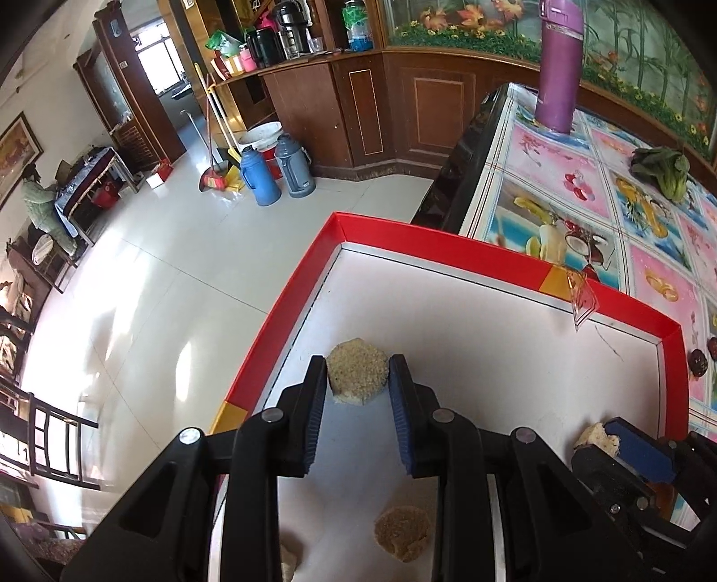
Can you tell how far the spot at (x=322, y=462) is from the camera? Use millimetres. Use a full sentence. The camera is separated from the spot at (x=322, y=462) by 108 millimetres.
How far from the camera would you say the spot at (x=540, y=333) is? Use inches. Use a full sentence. The spot at (x=540, y=333) has a depth from the camera of 5.0 inches.
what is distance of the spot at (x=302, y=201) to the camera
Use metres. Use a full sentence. From where the picture was taken, the spot at (x=302, y=201) is about 1.463 metres away.
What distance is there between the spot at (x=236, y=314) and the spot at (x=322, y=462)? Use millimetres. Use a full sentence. The segment joining the spot at (x=236, y=314) and the spot at (x=322, y=462) has a length of 1134 millimetres.
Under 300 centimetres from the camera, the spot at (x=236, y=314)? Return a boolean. true
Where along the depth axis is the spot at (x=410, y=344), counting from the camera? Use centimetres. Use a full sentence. Relative to the camera, the spot at (x=410, y=344) sits at a depth of 13.4 centimetres.
